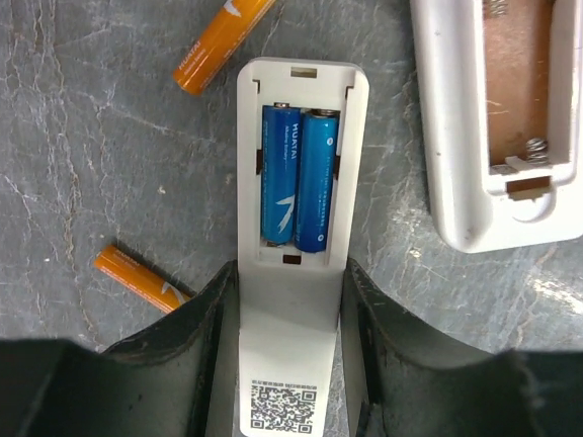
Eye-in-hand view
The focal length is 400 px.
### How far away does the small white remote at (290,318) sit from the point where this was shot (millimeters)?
135 mm

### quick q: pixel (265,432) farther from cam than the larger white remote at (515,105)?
yep

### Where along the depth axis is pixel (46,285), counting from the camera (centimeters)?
17.1 cm

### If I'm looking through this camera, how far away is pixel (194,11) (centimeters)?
12.1 cm

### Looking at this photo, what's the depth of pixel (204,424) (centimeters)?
7.5 cm

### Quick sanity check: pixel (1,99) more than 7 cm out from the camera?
yep

